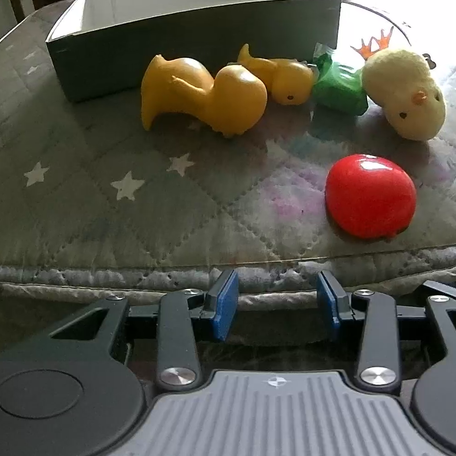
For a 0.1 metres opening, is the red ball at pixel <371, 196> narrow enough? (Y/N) Y
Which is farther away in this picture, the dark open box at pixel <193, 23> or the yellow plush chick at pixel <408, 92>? the dark open box
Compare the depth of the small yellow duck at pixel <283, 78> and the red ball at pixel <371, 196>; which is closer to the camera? the red ball
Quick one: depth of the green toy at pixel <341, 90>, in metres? 0.254 metres
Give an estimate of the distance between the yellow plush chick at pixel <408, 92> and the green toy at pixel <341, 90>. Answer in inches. 2.1 inches
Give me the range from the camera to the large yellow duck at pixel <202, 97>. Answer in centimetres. 22.5 centimetres
